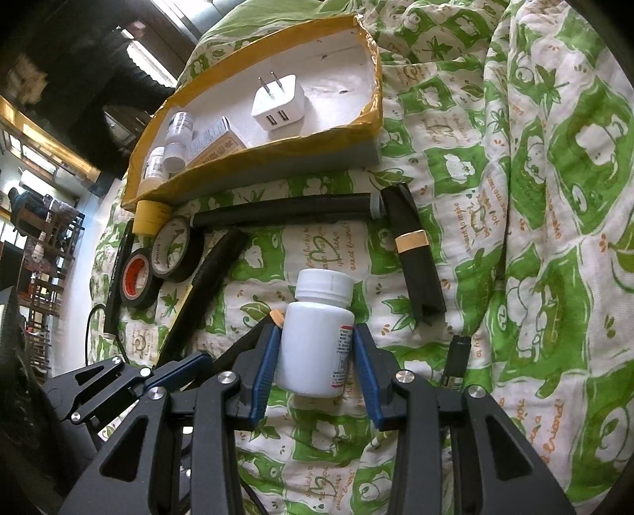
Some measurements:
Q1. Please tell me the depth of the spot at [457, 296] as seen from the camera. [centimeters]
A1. 10.5cm

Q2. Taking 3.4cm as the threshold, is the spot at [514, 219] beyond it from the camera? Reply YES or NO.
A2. YES

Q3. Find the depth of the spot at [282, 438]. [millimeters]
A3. 116mm

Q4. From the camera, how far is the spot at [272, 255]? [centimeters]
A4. 15.0cm

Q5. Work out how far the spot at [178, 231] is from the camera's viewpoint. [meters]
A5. 0.201m

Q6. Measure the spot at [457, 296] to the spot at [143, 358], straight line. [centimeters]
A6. 24.9cm

